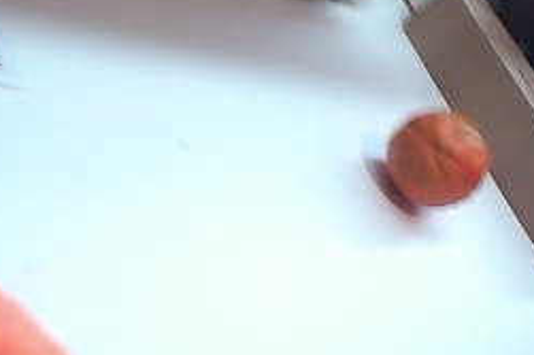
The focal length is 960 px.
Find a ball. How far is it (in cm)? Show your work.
Position in the image: (439, 156)
Opposite edges: (402, 193), (473, 123)
Size in pixels = √((473 - 402)² + (193 - 123)²) = 100 px
Physical size ≈ 7.6 cm
Depth = focal length · physical size / size in pixels = 960 · 7.6 / 100 = 73.0 cm
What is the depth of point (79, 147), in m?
0.533
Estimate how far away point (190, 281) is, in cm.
52.7
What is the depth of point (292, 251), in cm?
61.1
